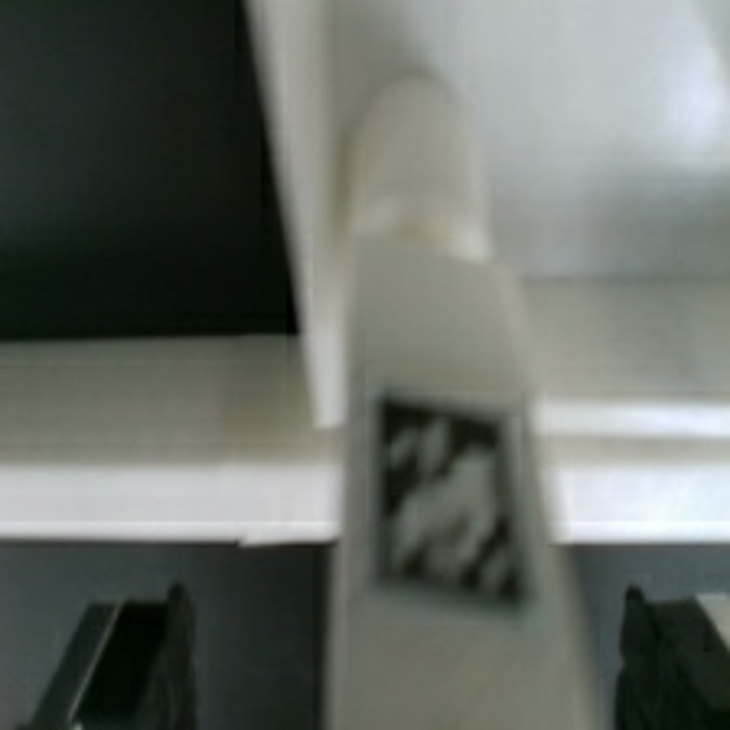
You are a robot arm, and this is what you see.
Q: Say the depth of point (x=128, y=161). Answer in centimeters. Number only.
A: 13.8
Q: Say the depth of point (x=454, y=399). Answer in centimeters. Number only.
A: 8.9
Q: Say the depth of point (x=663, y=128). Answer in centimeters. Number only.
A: 12.4
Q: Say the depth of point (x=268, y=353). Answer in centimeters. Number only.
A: 15.8
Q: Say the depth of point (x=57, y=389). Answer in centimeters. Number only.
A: 15.9
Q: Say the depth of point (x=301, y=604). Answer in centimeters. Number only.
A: 23.0
